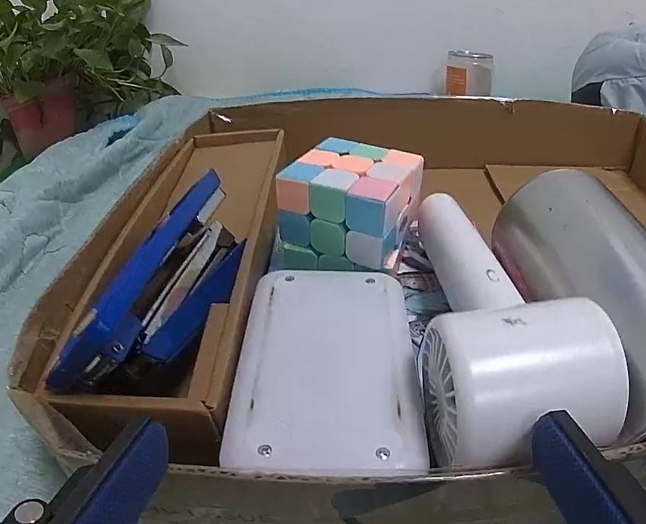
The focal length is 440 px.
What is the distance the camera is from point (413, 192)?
0.787 ft

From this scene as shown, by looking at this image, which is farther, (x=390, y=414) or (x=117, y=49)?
(x=117, y=49)

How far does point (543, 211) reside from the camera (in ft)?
0.704

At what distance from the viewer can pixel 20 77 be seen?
540 millimetres

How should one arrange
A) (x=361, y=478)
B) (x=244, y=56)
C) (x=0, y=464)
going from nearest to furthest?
(x=361, y=478)
(x=0, y=464)
(x=244, y=56)

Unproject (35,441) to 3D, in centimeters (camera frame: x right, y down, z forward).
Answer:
(-16.3, 9.8, 19.7)

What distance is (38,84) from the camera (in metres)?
0.571

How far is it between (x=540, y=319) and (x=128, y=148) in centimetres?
60.4

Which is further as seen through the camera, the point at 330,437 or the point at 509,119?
the point at 509,119

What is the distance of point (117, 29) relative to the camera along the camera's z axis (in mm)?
634

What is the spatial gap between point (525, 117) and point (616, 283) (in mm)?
303

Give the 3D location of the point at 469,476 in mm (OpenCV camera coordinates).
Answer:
(41, 61, 111)

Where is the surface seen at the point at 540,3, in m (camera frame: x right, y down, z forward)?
(0.421, -0.521, 0.696)

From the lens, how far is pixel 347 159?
0.774ft

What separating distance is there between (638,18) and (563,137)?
64.2 centimetres

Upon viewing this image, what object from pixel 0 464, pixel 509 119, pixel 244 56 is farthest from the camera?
pixel 244 56

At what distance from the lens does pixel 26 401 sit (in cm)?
14.1

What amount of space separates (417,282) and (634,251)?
0.118 meters

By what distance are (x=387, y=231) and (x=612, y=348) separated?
12.4 centimetres

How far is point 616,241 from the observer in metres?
0.172

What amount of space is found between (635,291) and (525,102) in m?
0.312

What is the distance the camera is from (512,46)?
0.756 m

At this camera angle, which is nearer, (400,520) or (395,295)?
(400,520)
